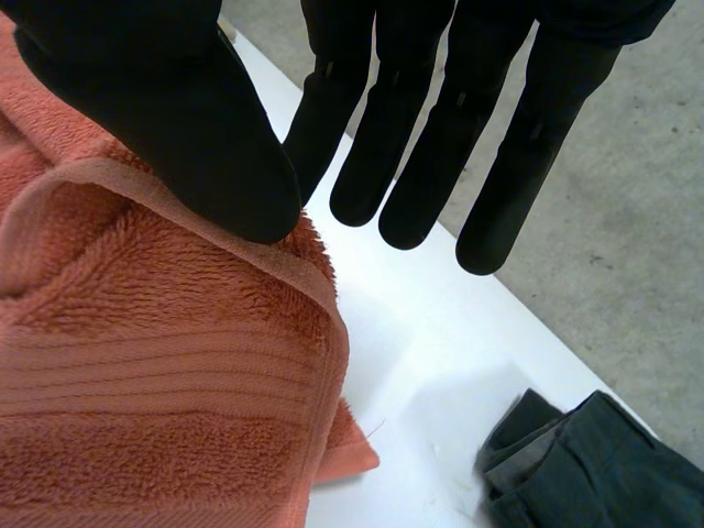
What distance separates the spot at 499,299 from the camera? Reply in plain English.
21.5 inches, roughly.

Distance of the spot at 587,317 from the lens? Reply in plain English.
Close to 22.0 inches.

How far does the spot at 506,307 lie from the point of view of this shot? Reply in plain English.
It's 21.3 inches away.

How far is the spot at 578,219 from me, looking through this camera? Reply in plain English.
21.2 inches.

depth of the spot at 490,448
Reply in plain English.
It's 11.9 inches away.

